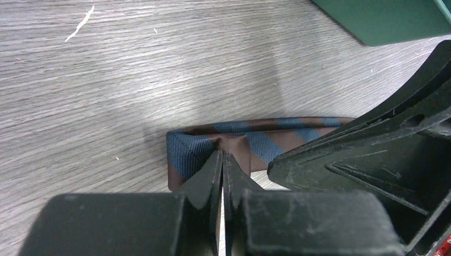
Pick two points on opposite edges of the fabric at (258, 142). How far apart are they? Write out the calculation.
True span ~ 4.2 cm
Opposite edges: (253, 120), (264, 169)
Span in the image = sqrt((264 - 253)**2 + (169 - 120)**2) = 50 px
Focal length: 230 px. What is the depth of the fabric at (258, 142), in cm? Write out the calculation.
Depth = focal length * true span / span in the image = 230 * 4.2 / 50 = 19.3 cm
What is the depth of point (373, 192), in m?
0.121
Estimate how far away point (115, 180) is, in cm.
14.3
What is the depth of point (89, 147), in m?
0.135
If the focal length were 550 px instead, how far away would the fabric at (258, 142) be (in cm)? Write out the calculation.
Depth = focal length * true span / span in the image = 550 * 4.2 / 50 = 46.2 cm
